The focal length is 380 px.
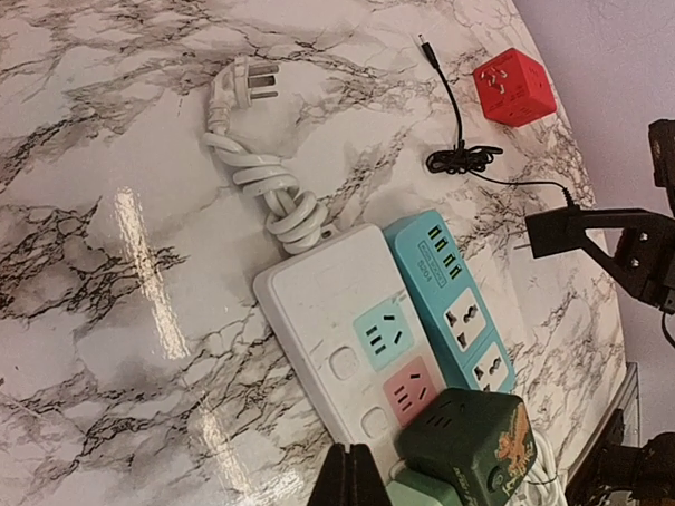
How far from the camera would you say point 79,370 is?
15.4 centimetres

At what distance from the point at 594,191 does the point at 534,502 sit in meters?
0.47

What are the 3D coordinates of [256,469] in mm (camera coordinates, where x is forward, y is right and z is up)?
(190, -48, -125)

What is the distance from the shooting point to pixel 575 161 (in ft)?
1.51

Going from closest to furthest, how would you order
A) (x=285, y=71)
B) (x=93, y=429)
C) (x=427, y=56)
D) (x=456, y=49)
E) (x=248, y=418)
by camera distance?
(x=93, y=429) → (x=248, y=418) → (x=285, y=71) → (x=427, y=56) → (x=456, y=49)

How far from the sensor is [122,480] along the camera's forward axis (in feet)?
0.50

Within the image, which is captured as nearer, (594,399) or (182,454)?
(182,454)

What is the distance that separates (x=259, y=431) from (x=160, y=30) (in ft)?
0.84

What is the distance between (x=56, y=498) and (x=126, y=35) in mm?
273

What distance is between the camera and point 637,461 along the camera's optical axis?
0.33 m

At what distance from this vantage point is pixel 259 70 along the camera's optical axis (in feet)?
0.69

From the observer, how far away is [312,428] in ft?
0.69

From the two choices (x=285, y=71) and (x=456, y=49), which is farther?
(x=456, y=49)

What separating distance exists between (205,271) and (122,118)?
0.335 ft

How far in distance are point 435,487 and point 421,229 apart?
0.16 meters

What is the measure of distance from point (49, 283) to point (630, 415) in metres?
0.79

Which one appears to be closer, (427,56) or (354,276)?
(354,276)

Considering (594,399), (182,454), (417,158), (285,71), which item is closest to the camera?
(182,454)

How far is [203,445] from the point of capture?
0.18 m

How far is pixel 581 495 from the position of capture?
1.178 feet

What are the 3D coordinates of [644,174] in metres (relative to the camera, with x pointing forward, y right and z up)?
(0.427, 0.458, 0.122)

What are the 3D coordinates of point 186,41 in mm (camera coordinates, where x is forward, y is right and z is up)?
(207, -99, 138)

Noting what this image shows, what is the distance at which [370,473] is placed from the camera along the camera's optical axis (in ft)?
0.24
